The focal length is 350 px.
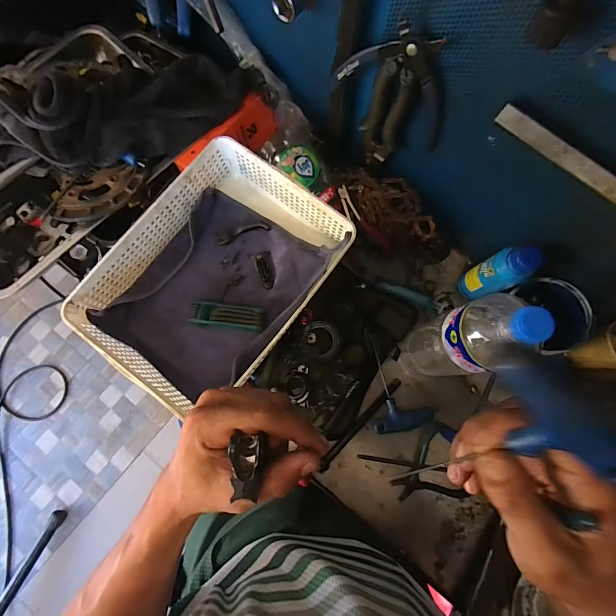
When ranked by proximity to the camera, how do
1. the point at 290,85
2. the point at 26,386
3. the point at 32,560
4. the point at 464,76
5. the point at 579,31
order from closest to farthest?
the point at 579,31, the point at 464,76, the point at 290,85, the point at 32,560, the point at 26,386

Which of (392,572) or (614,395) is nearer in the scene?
(392,572)

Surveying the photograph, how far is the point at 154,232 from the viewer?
502 millimetres

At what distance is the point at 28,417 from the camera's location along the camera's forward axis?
1314 mm

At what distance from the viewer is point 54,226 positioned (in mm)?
516

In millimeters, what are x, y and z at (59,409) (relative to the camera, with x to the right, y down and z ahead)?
(-946, 387, 1334)

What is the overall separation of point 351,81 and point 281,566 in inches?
22.26

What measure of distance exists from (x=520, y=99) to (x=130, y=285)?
0.531 meters

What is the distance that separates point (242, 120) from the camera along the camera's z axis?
0.538 m

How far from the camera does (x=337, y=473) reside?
1.663 ft

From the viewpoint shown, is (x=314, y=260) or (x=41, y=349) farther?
(x=41, y=349)

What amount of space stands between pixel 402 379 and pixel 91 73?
710mm

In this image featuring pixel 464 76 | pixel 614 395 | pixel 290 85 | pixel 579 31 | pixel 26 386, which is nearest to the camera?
pixel 579 31

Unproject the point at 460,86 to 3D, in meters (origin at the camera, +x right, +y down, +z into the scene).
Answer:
(0.154, -0.225, 0.355)

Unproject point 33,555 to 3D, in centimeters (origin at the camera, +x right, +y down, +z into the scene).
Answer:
(-92.3, 83.2, 117.7)

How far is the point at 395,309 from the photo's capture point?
543 millimetres

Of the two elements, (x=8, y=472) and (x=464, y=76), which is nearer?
(x=464, y=76)

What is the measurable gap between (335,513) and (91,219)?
0.513 m

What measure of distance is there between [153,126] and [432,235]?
1.404 feet

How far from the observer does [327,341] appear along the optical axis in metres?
0.535

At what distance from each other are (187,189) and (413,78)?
1.056 ft

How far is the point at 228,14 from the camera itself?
48.5cm

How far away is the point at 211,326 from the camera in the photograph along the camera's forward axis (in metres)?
0.511
